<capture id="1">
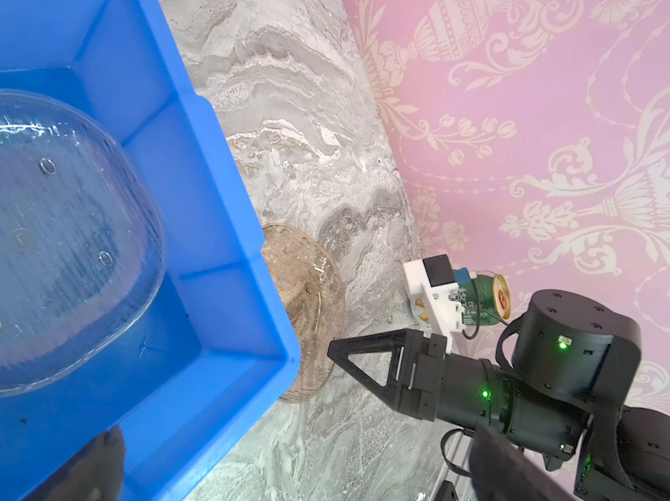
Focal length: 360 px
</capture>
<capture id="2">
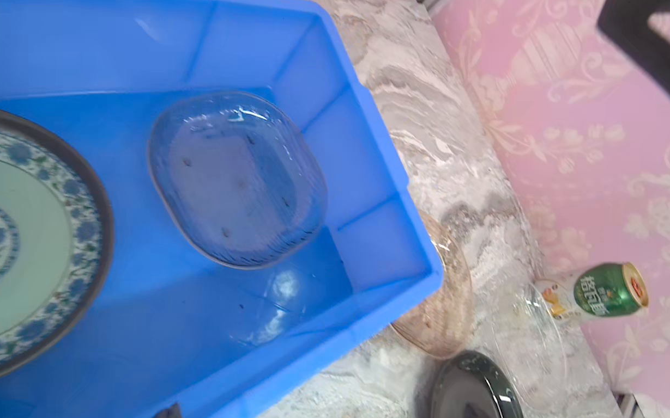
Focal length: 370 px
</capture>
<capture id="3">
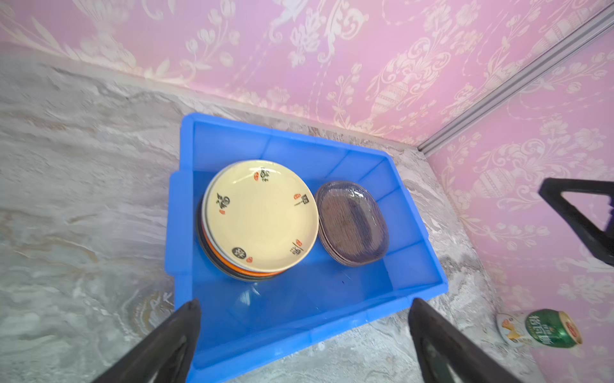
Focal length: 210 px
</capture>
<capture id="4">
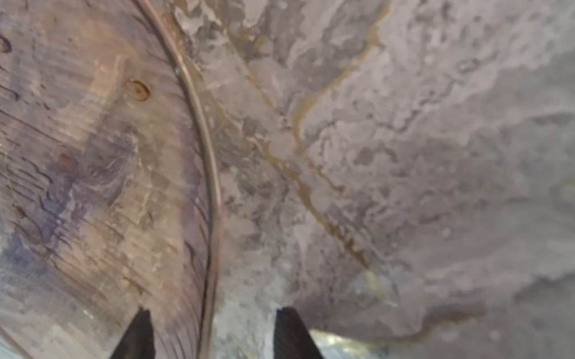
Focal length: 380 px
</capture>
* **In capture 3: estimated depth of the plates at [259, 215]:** 30.4 cm
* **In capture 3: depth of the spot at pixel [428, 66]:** 49.5 cm
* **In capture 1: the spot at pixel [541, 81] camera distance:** 48.5 cm
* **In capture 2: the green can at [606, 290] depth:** 46.5 cm
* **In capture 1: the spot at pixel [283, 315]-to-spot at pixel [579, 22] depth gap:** 22.7 cm
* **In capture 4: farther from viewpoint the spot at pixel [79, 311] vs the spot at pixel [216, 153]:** The spot at pixel [79, 311]
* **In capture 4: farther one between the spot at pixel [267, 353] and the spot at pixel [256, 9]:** The spot at pixel [267, 353]
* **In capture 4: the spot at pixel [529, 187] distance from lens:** 7.6 cm
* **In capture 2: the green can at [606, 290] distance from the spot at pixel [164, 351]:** 50.2 cm
